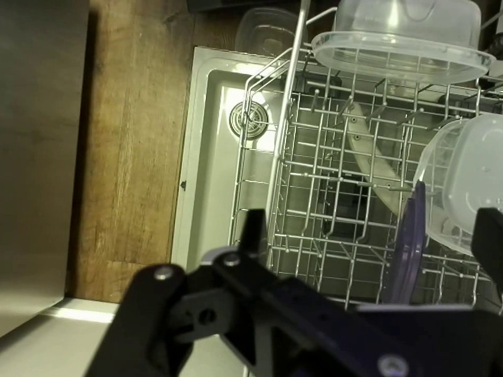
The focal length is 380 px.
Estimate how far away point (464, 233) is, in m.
0.41
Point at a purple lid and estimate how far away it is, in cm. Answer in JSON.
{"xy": [411, 236], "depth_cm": 36.7}
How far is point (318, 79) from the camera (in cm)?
79.5
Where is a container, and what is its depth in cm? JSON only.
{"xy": [406, 40], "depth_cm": 32.7}
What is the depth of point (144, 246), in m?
1.04
